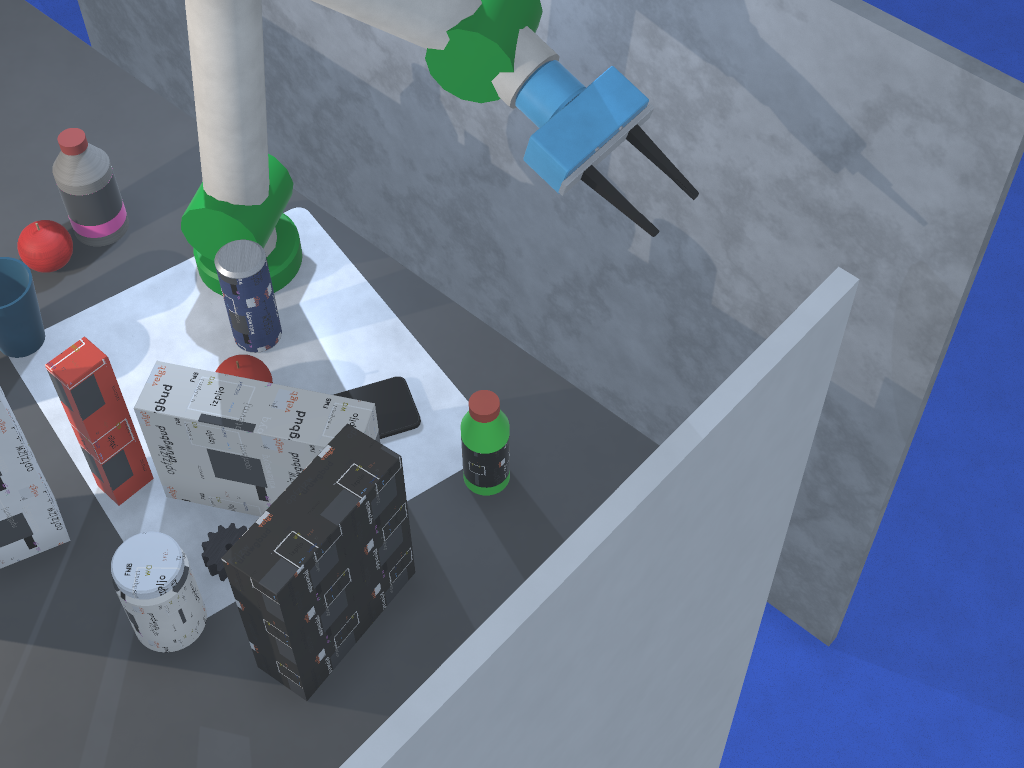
farther object (the bottle @ (89, 190) | the box @ (323, 560)) = bottle
distance camera to the point at (1017, 538) (m) = 2.3
larger camera distance the point at (1006, 660) or the jar @ (158, 591) = point at (1006, 660)
the point at (63, 232) observed depth (m) = 1.7
nearest pick (the point at (511, 674), the point at (100, 150)) = point at (511, 674)
the point at (159, 457) z-depth (m) = 1.4
direct distance the bottle @ (89, 190)–the box @ (323, 560) (m) = 0.6
